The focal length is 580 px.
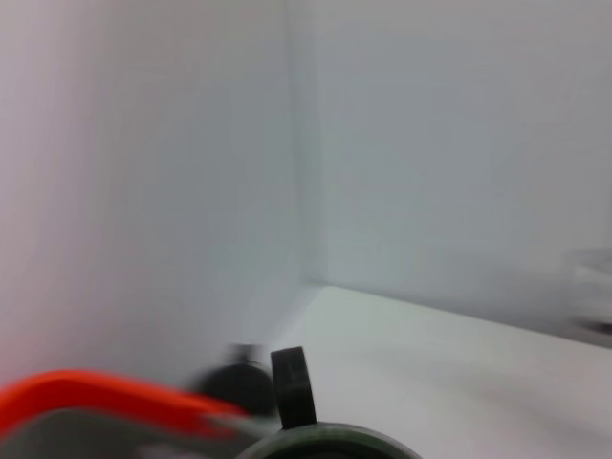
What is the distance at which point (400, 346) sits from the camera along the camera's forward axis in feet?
2.350

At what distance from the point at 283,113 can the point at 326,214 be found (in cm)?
20.4

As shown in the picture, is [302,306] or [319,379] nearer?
[319,379]

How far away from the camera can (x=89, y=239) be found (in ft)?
1.314

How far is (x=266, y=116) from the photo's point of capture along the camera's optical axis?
1.999ft

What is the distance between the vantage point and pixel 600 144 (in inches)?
26.35

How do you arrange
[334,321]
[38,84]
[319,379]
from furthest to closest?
1. [334,321]
2. [319,379]
3. [38,84]

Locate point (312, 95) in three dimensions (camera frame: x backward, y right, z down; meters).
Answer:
(-0.714, 0.015, -0.169)

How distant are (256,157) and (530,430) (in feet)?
1.287

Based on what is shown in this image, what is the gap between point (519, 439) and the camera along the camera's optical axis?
1.906 feet

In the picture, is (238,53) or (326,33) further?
(326,33)

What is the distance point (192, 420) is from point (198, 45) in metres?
0.298

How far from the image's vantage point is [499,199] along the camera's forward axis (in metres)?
0.728

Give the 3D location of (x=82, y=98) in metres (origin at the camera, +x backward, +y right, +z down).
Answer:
(-0.376, -0.139, -0.086)

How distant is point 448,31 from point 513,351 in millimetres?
388

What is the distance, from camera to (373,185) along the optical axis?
77.3 centimetres

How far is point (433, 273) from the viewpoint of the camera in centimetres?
79.8

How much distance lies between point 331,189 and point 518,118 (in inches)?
9.85

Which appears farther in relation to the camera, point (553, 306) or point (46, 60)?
point (553, 306)

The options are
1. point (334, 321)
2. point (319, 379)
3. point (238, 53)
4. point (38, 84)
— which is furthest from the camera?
point (334, 321)

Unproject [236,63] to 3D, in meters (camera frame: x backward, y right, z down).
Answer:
(-0.540, -0.058, -0.157)

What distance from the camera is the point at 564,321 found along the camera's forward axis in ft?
2.508

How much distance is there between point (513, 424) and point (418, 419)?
96 millimetres
